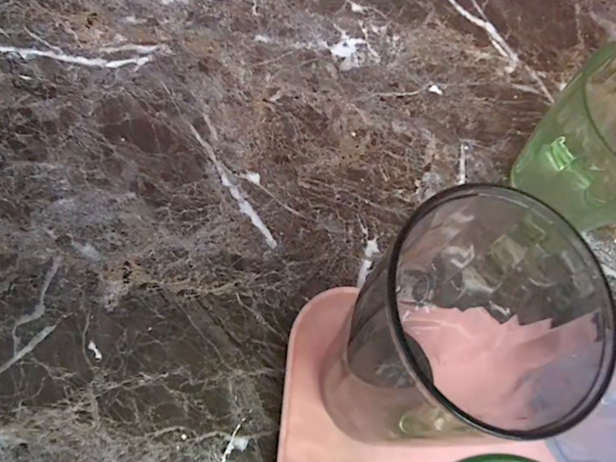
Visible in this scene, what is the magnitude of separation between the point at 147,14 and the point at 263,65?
0.076 metres

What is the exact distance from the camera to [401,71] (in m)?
0.420

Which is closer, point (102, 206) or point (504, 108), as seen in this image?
point (102, 206)

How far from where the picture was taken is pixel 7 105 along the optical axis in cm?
34.7

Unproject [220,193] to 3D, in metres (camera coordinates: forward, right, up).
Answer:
(0.357, -0.050, 0.020)

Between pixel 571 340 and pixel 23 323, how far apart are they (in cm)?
25.0

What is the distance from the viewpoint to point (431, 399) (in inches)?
7.50

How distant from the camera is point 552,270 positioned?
0.229 metres

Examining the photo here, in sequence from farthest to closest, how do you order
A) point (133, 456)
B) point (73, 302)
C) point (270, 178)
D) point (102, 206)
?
point (270, 178) > point (102, 206) > point (73, 302) > point (133, 456)

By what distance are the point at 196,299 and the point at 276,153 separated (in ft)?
0.320

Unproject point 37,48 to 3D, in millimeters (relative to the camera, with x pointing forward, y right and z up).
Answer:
(364, -156, 98)

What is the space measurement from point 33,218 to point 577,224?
1.015ft

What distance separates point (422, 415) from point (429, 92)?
259 millimetres

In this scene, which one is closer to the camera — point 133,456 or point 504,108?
point 133,456

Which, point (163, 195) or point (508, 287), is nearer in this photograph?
point (508, 287)

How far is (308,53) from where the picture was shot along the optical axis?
40.8 centimetres

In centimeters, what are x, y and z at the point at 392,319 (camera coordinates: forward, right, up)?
(19.4, 2.6, -2.6)

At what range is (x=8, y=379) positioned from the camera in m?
0.295

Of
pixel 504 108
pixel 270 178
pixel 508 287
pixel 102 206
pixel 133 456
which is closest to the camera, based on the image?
pixel 508 287

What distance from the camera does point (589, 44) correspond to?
1.542ft

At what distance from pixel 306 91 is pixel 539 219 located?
208 mm

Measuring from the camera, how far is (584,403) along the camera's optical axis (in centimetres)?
20.1

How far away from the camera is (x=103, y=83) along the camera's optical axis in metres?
0.366
